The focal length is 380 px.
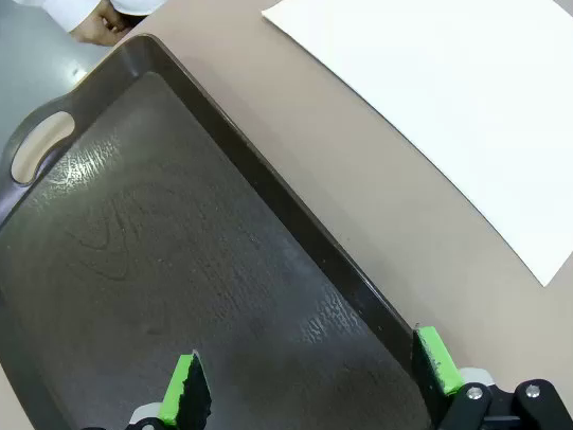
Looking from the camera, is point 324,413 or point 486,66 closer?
point 324,413

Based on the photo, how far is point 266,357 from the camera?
234 millimetres

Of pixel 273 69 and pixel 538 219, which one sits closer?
pixel 538 219

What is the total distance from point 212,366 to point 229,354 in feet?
0.051

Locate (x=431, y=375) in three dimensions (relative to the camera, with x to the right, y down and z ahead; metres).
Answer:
(0.044, 0.048, 0.103)

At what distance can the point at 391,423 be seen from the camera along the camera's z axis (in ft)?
0.702

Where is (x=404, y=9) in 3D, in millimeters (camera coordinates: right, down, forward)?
(94, -164, 265)

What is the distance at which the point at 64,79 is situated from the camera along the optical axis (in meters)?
1.413

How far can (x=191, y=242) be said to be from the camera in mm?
255

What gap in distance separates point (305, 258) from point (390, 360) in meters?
0.084

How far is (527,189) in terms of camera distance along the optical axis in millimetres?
228

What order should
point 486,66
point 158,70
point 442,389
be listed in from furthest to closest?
point 158,70
point 486,66
point 442,389

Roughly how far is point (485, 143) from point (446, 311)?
0.118m

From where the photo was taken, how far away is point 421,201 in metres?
0.240

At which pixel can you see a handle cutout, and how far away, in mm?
[42,145], 298 mm

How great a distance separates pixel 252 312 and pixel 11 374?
8.57 inches

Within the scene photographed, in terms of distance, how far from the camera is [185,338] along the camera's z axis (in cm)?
24.5

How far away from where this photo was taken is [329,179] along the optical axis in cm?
25.2
